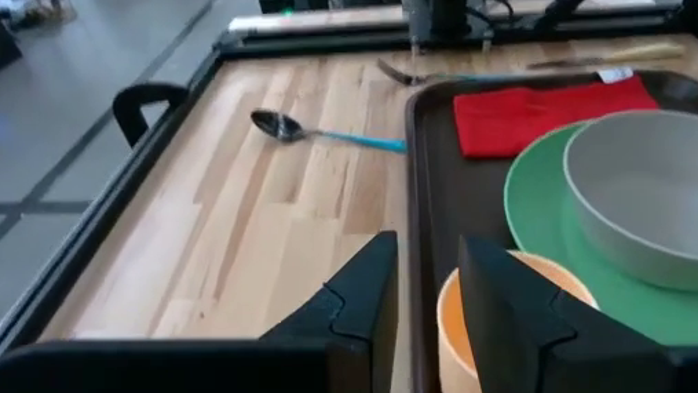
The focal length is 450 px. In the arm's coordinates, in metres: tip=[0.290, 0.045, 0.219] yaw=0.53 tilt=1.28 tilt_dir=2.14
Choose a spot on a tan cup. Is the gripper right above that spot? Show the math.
Tan cup: pixel (460, 385)
Spot straight below the gripper: below the picture
Gap right in the picture ≈ 0.007 m
Gap up in the picture ≈ 0.048 m
Picture right, in the arm's axes = (cos(yaw), sin(yaw)) = (cos(0.53), sin(0.53)) = (0.863, 0.506)
Picture up, in the arm's axes = (-sin(yaw), cos(yaw)) = (-0.506, 0.863)
Move = gap right * picture right + gap up * picture up = 0.007 * (0.863, 0.506) + 0.048 * (-0.506, 0.863) = (-0.018, 0.045) m
Target = tip + move = (0.290, 0.045) + (-0.018, 0.045) = (0.272, 0.090) m
Length of the move = sqrt((-0.018)^2 + 0.045^2) = 0.048 m
Lined up (within 0.02 m)? 0.048 >= 0.02, so no
